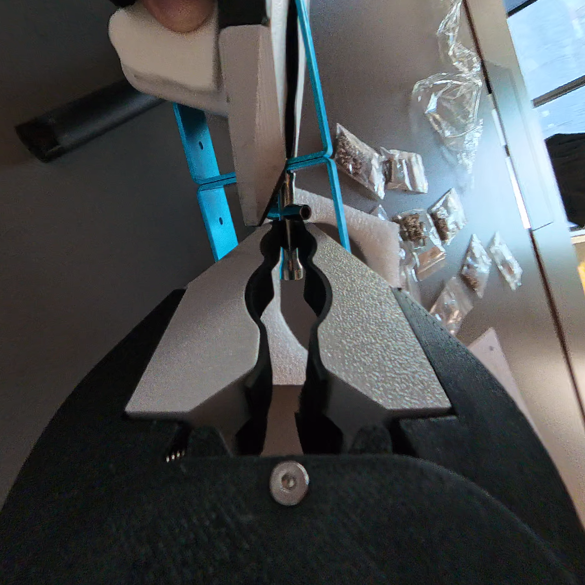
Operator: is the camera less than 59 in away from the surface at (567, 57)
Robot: No
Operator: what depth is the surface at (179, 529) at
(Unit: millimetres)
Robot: 50 mm
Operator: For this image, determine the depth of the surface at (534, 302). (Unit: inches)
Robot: 16.8 in
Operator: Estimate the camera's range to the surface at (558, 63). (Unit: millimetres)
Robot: 2527 mm
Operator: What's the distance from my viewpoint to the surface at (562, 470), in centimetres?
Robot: 41.0 cm
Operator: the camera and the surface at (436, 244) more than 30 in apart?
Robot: No
